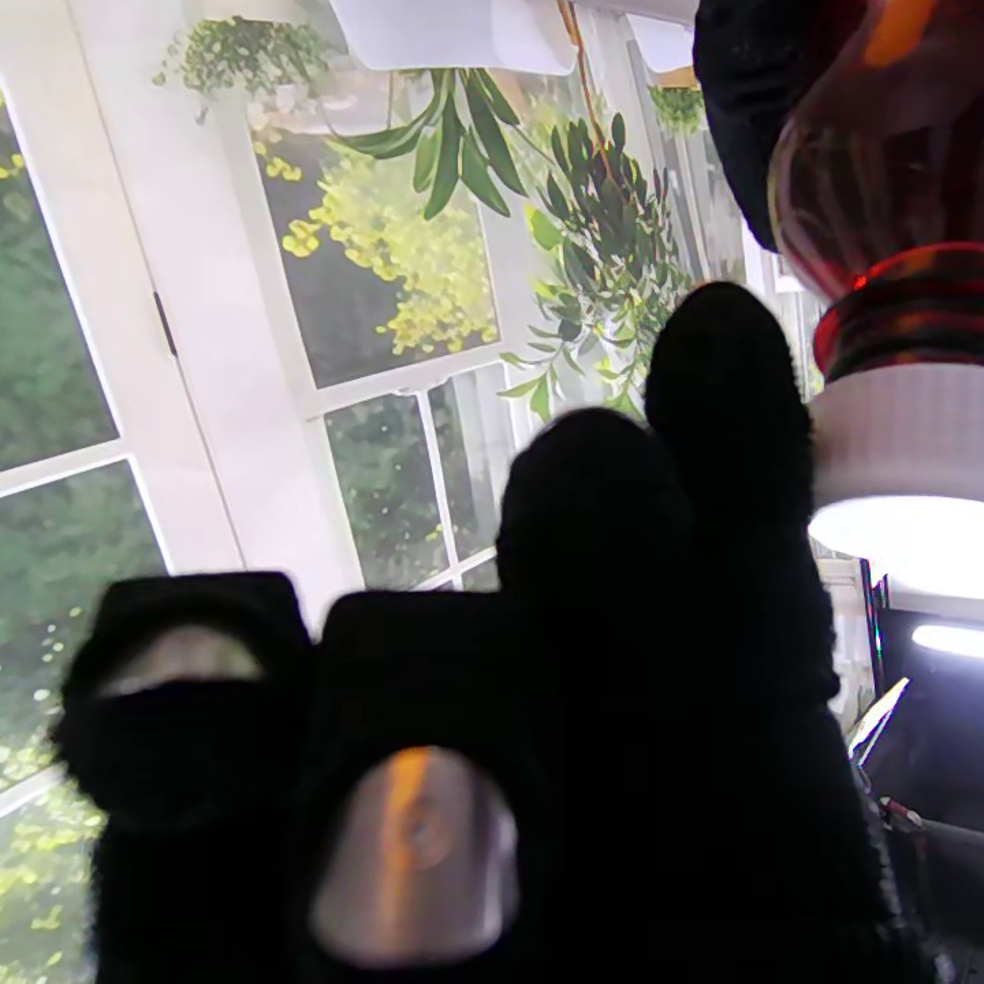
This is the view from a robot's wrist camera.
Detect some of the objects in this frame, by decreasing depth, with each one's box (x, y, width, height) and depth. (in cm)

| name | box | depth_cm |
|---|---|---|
| green hanging plant | [649, 86, 58, 51] | 99.0 |
| white plant pot | [626, 14, 68, 61] | 91.9 |
| green hanging plant | [503, 115, 189, 303] | 79.9 |
| green hanging plant | [336, 68, 192, 152] | 62.2 |
| green hanging plant | [152, 18, 177, 79] | 46.1 |

